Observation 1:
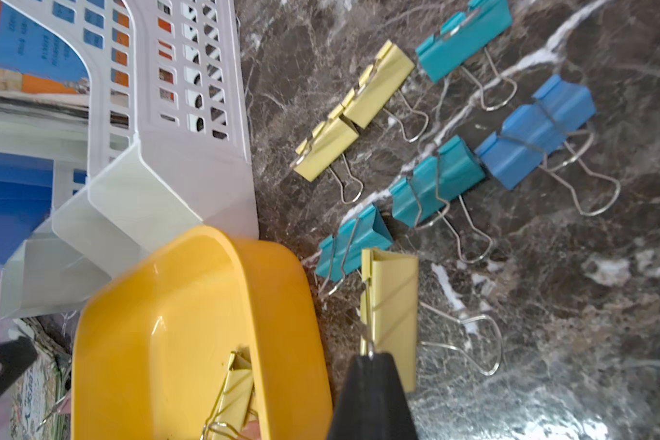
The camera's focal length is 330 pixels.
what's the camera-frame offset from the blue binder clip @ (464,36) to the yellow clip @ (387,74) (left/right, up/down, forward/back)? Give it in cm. left by 4.0, then down by 1.1, then forward by 2.6
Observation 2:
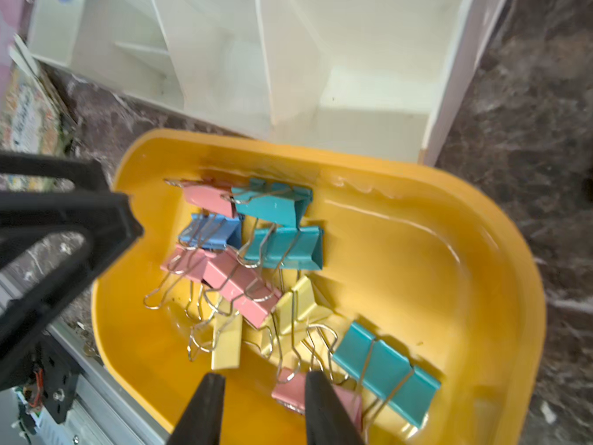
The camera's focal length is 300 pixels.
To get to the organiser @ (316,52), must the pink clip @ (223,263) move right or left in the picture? right
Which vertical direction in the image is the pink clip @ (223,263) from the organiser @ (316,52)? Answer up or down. down
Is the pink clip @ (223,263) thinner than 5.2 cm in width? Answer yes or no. yes
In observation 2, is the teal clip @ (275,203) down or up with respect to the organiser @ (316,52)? down
